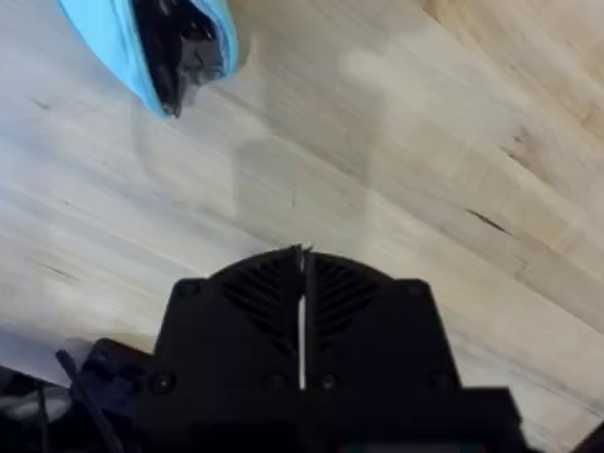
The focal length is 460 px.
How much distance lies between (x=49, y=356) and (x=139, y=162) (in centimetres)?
21.0

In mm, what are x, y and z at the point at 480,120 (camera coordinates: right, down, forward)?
(153, -92, 397)

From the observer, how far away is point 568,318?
52.0cm

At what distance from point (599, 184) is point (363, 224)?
9.49 inches

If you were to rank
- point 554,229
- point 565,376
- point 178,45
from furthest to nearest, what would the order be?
point 565,376, point 554,229, point 178,45

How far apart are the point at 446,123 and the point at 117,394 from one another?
38.1cm

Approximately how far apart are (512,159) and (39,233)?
16.26 inches

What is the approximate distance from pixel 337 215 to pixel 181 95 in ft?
0.546

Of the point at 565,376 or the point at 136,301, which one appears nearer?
the point at 136,301

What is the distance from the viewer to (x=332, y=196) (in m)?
0.404

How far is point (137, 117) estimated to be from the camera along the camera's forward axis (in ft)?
1.141

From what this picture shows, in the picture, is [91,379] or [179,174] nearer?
[179,174]

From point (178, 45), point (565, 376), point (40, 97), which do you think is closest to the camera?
point (178, 45)

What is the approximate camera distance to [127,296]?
412 mm

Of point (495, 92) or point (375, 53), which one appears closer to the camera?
point (375, 53)

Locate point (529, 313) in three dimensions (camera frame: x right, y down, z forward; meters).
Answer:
(0.248, 0.096, 0.507)

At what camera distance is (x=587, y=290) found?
1.662ft

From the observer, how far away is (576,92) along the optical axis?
1.340 feet

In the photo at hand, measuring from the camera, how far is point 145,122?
35.1 cm

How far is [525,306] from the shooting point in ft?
1.643

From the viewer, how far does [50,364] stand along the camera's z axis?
1.408 ft

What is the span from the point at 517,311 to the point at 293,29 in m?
0.375

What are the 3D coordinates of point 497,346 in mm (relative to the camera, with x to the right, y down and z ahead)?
(218, 134, 519)
